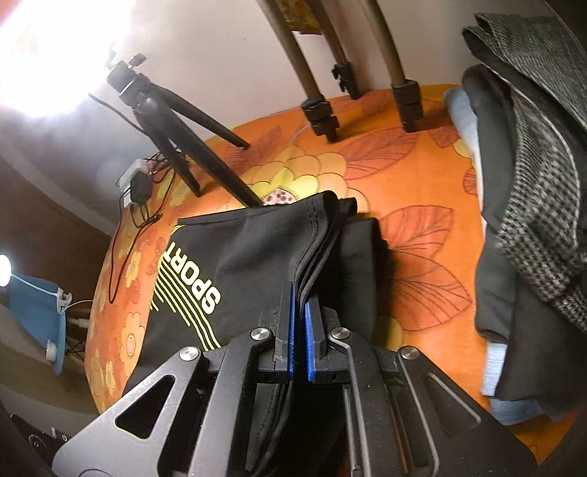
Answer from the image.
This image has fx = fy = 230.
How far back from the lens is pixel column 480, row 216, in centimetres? That's 12.2 centimetres.
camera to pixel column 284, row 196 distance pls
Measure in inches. Roughly 8.5 inches.
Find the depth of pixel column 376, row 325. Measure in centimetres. I'd estimate 13.0 centimetres.
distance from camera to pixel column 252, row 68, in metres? About 0.222 metres from the camera.
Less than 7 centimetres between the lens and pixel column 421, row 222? nope
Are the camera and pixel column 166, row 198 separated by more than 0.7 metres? nope
